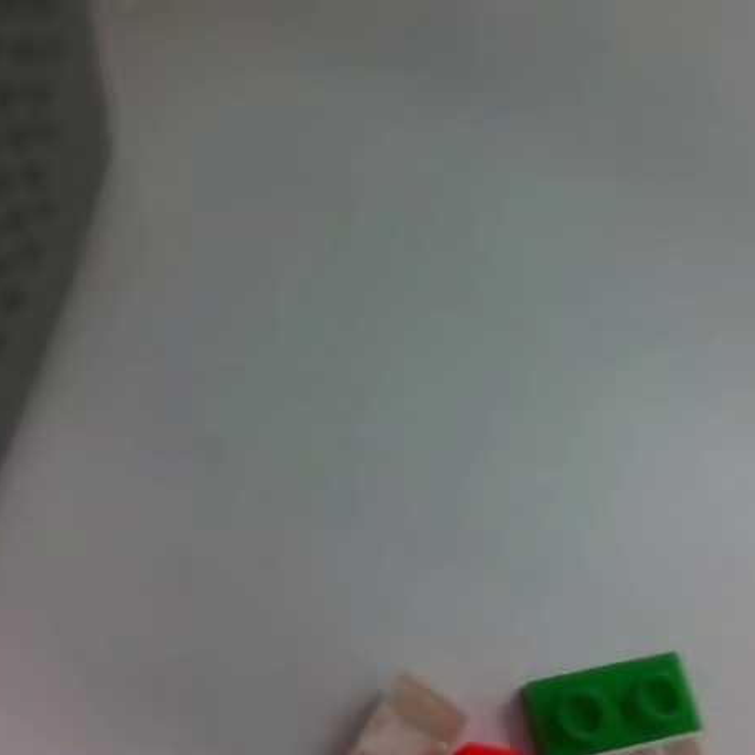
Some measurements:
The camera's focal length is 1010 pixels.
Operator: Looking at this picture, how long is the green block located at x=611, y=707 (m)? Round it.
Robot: approximately 0.03 m
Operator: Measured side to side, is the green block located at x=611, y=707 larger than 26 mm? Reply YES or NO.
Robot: NO
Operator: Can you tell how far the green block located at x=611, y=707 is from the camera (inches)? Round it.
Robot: approximately 7 in
